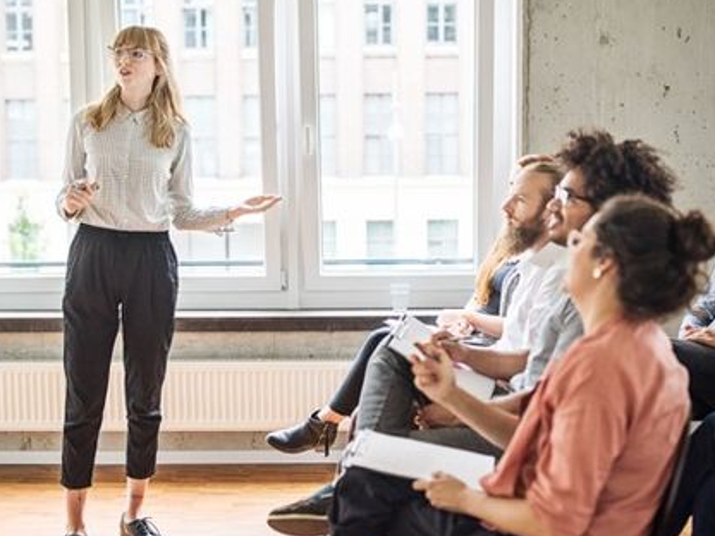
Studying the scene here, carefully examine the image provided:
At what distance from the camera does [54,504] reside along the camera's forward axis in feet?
11.3

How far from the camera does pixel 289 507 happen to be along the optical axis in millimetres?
2335

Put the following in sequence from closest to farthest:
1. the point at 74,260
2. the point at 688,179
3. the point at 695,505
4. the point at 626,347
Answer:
the point at 626,347 < the point at 695,505 < the point at 74,260 < the point at 688,179

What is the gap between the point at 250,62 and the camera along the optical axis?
12.1 feet

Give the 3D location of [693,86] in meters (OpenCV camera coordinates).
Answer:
(1.26, -0.68, 3.49)

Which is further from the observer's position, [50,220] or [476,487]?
[50,220]

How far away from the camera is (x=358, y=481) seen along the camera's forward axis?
187cm

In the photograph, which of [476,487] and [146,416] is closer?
[476,487]

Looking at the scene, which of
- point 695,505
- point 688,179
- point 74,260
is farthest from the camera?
point 688,179

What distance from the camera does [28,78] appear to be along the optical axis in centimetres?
374

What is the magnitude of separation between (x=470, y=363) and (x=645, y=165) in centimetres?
70

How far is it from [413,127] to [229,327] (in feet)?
3.56

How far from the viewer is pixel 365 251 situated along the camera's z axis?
385 centimetres

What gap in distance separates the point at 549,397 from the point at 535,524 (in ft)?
0.70

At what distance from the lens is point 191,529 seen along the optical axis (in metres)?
3.19

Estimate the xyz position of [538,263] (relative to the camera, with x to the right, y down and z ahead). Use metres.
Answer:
(0.46, -0.01, 2.35)

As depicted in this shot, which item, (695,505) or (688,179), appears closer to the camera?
(695,505)

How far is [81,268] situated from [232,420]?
1041mm

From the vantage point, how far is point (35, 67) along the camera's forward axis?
373cm

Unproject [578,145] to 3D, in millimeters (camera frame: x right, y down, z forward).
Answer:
(532, -296, 2246)

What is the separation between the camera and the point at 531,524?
1.59 m

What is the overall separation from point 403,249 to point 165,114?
1287 mm

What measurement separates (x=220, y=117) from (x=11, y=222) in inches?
38.9
